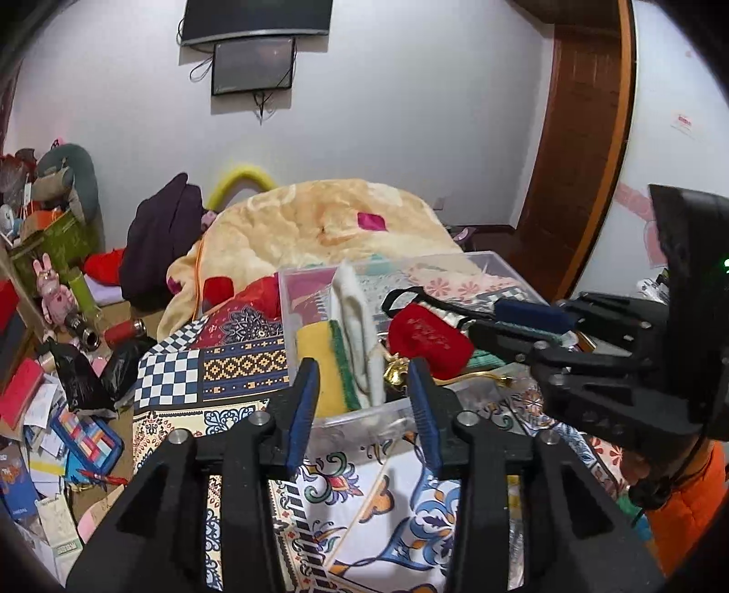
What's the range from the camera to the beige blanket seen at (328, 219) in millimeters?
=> 735
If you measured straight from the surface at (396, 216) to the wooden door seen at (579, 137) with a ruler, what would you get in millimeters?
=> 1793
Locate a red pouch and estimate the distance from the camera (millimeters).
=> (431, 340), 220 mm
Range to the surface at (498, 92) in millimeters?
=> 1428
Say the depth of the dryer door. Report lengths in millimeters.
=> Not in frame
